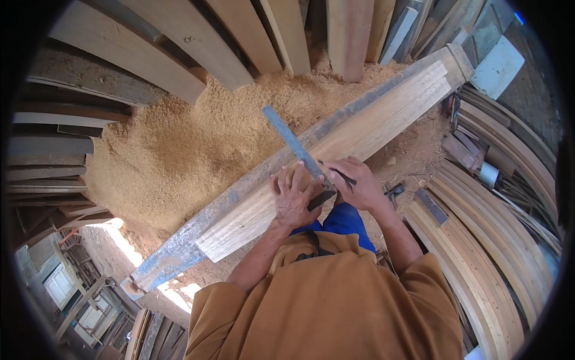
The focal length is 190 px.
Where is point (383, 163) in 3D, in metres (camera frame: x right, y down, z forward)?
(0.674, -0.140, 1.169)

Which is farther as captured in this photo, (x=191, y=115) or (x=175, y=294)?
(x=175, y=294)

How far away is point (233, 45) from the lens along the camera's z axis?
513mm

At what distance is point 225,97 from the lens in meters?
0.697

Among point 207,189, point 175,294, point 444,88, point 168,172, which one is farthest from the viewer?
point 175,294

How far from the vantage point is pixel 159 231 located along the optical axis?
1.176 m

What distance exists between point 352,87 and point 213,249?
3.316 feet

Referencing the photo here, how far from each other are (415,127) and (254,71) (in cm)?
112.9

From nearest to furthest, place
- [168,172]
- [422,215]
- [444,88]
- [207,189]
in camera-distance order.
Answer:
[444,88] < [168,172] < [207,189] < [422,215]

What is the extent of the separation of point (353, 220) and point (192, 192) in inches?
28.11

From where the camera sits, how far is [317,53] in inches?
33.60

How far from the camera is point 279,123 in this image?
46.5cm

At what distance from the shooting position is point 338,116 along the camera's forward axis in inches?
21.65

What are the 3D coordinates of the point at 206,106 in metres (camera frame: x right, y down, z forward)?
(-0.350, -0.326, 0.689)

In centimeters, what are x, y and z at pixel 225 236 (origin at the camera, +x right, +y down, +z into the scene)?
(-20.1, 17.1, 55.8)

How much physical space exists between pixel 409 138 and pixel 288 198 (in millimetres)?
1129

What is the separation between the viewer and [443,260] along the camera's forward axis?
2.664 feet

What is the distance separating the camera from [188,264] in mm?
726

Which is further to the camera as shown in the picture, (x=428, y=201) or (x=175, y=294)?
(x=175, y=294)

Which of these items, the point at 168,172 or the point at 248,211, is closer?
the point at 248,211

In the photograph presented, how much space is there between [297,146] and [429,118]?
3.948 feet

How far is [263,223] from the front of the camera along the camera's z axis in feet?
1.759

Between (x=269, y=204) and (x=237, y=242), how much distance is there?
174mm
